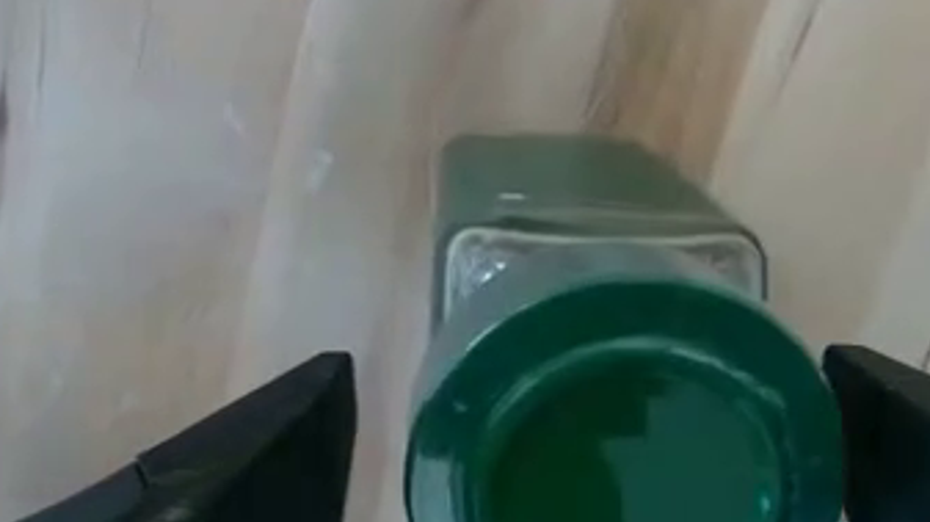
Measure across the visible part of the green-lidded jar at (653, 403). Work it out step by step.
Physical size ≈ 4.0 cm
Endpoints: (418, 403), (832, 403)
Apparent size = 832 - 418 = 414 px
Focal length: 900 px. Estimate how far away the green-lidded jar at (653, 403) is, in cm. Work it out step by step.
Depth = focal length × physical size / apparent size = 900 × 4.0 / 414 = 8.7 cm
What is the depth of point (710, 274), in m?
0.088
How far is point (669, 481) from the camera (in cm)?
8.6
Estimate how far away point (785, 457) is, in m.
0.086
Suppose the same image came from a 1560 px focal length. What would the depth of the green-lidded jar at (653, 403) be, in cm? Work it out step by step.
Depth = focal length × physical size / apparent size = 1560 × 4.0 / 414 = 15.1 cm
